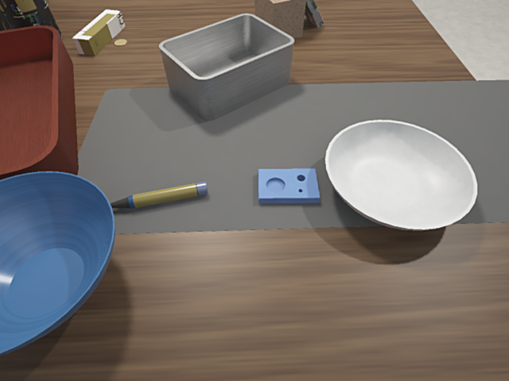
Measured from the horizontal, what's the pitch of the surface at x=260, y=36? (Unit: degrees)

90

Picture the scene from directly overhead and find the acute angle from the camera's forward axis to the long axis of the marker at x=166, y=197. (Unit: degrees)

77

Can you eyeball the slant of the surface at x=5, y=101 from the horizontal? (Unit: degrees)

0

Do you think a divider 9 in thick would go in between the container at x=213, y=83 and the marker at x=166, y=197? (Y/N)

N

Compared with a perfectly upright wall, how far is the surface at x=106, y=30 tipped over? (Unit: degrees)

1

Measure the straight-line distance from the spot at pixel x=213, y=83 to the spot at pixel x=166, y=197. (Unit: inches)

6

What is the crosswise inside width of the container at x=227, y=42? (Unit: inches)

4

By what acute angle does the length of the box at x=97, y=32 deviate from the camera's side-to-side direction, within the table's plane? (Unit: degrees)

76

